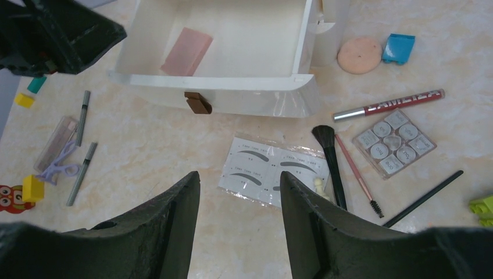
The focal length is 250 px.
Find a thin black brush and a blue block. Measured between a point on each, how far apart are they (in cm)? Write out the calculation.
Thin black brush: pixel (324, 133), depth ~ 34.2 cm
Blue block: pixel (397, 49), depth ~ 33.0 cm
Offset in the image plane ~ 14.6 cm
Depth offset = 34.2 - 33.0 = 1.2 cm
Total distance = sqrt(offset in the image plane**2 + depth offset**2) = sqrt(14.6**2 + 1.2**2) = 14.6 cm
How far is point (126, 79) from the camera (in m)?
0.312
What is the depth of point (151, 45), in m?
0.364
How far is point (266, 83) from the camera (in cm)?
23.8
